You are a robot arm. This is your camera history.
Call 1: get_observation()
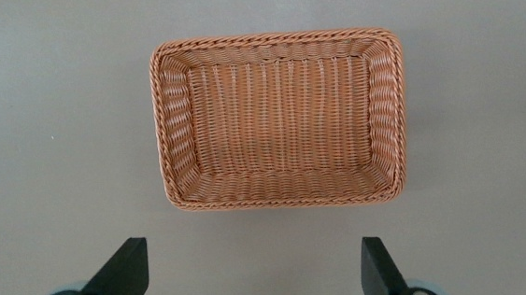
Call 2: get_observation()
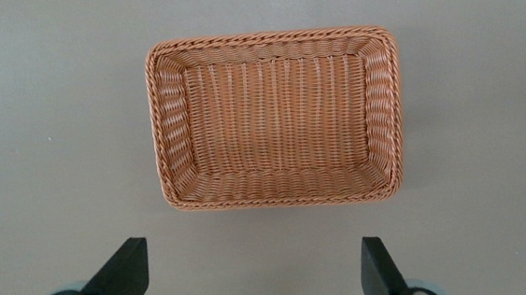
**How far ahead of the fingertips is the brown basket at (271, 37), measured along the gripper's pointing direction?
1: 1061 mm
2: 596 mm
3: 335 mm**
3: 335 mm

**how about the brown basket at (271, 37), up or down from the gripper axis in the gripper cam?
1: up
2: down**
1: up

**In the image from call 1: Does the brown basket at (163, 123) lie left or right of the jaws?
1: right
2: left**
2: left

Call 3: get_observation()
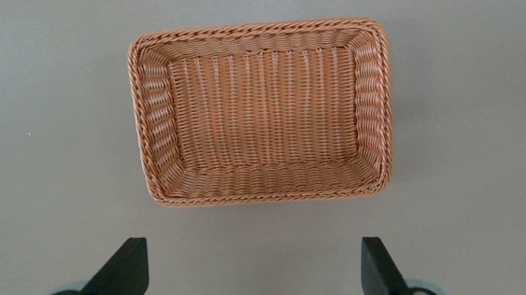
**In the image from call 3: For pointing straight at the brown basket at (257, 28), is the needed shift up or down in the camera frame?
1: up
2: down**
1: up

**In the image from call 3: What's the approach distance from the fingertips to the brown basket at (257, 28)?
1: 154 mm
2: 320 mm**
2: 320 mm

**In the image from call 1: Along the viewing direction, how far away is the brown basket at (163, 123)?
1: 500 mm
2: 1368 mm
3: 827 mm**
1: 500 mm

